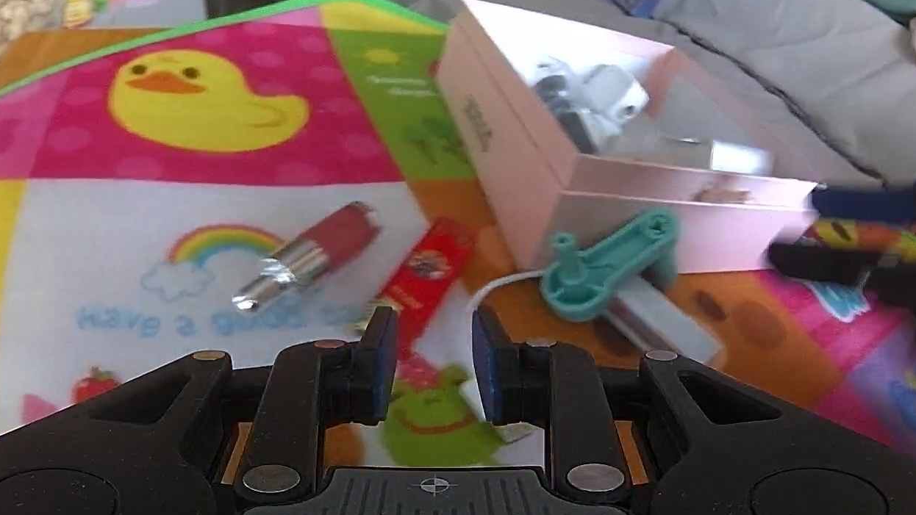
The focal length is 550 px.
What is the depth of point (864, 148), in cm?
77.1
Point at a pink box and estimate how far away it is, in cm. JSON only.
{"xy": [539, 183], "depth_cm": 24.2}
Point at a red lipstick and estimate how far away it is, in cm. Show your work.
Pixel: (322, 250)
Edge pixels: (292, 239), (319, 279)
Size in pixels = sqrt((319 - 292)^2 + (279 - 239)^2) = 48 px
True size: about 1.8 cm
Distance = focal length * true size / size in pixels = 550 * 1.8 / 48 = 20.6 cm
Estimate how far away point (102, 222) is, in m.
0.203
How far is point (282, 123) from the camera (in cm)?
30.7
